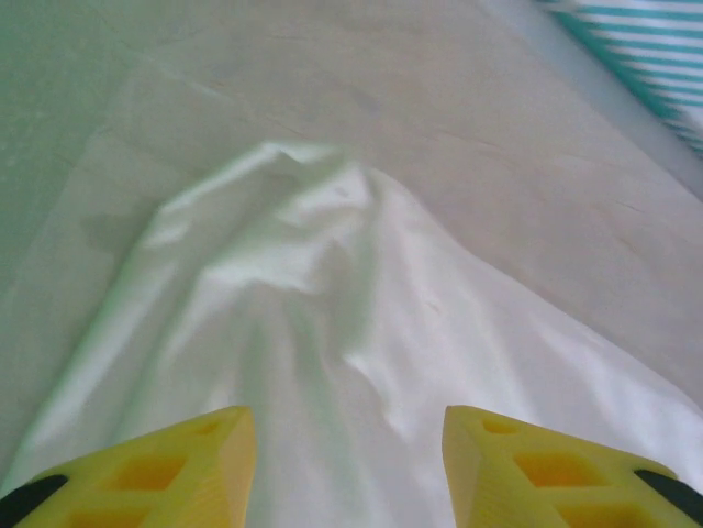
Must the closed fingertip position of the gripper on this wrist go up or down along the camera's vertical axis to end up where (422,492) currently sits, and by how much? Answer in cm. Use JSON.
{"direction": "down", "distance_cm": 5.1}

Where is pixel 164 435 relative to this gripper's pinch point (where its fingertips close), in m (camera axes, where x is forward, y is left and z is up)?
(-0.017, 0.033, 0.005)

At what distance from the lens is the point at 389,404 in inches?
6.10

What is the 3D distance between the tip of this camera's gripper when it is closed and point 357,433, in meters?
0.063

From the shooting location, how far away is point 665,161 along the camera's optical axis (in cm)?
20.8

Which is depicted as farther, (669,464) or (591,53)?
(669,464)

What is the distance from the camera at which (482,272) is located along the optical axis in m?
0.167

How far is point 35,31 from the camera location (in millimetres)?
108

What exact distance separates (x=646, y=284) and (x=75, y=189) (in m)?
0.237

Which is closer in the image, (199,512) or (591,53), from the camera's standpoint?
(199,512)

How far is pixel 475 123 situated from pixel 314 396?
0.114m

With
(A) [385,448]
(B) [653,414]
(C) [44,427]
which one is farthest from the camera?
(B) [653,414]

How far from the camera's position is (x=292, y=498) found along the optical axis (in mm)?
143

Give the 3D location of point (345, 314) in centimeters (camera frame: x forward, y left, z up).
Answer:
(14.6, 0.0, -1.6)

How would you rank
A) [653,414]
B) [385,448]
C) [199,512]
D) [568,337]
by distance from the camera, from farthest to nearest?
1. [653,414]
2. [568,337]
3. [385,448]
4. [199,512]

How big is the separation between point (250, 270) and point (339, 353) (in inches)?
1.63

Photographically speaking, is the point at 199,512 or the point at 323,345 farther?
the point at 323,345

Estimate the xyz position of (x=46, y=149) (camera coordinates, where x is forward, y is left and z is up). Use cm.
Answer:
(11.0, 7.7, 3.0)

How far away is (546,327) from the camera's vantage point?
0.182 metres

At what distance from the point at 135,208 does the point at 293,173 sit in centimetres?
4.7

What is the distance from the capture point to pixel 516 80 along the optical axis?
0.547 feet

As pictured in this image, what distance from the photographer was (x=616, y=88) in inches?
7.78

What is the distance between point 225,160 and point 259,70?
0.095ft

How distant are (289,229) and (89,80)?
0.067m

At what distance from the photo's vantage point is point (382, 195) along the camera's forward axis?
5.83 inches

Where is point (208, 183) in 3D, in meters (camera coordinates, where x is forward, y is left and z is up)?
(0.126, 0.040, 0.024)

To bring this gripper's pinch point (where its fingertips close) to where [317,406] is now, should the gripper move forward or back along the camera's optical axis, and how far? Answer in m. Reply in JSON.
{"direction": "forward", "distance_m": 0.052}
